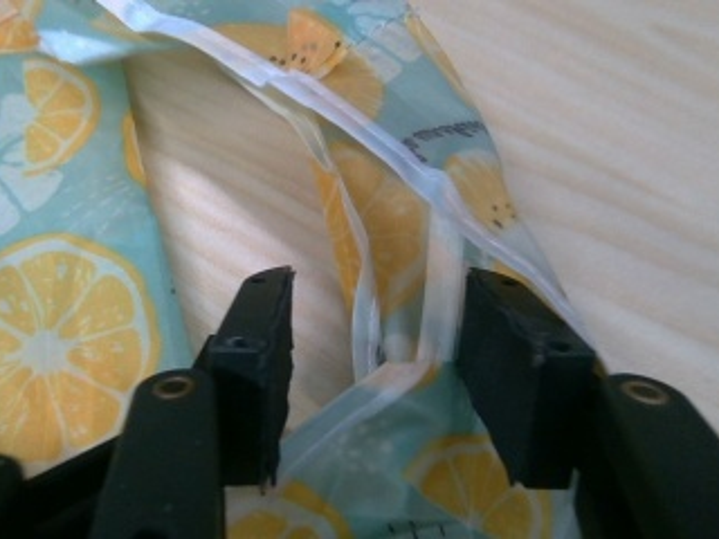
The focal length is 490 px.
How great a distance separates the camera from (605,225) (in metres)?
0.13

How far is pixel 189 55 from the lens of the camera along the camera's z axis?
138mm

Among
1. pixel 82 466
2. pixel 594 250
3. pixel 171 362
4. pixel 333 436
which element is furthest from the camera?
pixel 594 250

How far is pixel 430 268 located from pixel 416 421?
2.8 centimetres

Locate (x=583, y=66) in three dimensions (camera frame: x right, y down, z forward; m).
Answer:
(0.063, -0.058, 0.142)

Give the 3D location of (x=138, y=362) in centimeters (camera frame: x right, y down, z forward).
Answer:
(-4.8, 2.0, 10.2)

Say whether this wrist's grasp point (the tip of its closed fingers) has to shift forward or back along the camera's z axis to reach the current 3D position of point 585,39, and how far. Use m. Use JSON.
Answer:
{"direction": "forward", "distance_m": 0.033}

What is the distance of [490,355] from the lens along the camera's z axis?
0.08 meters

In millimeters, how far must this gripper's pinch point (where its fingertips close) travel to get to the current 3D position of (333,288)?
9

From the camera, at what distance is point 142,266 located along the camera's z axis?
10.8 cm

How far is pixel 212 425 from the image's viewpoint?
0.06 meters

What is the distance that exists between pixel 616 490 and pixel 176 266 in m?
0.10

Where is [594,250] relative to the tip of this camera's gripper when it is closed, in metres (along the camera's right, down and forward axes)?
(0.056, -0.011, 0.012)

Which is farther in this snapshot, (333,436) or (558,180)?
(558,180)

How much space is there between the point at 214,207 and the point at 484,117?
0.252 feet

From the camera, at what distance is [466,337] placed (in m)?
0.09

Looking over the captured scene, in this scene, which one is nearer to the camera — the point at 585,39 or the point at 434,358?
the point at 434,358

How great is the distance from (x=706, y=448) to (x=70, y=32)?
0.16m

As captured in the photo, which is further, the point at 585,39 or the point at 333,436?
the point at 585,39

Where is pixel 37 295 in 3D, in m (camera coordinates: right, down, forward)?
(-0.072, 0.006, 0.104)

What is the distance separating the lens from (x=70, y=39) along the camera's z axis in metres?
0.13

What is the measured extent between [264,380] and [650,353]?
9.5 cm

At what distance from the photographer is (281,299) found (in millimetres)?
84

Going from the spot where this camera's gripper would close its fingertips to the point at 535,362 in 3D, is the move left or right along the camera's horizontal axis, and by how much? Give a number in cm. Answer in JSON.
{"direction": "right", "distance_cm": 2.2}

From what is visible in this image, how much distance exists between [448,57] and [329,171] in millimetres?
63

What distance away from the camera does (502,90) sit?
0.14 meters

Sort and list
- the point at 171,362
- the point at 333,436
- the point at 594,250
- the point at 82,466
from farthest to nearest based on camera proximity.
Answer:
the point at 594,250 > the point at 171,362 > the point at 333,436 > the point at 82,466
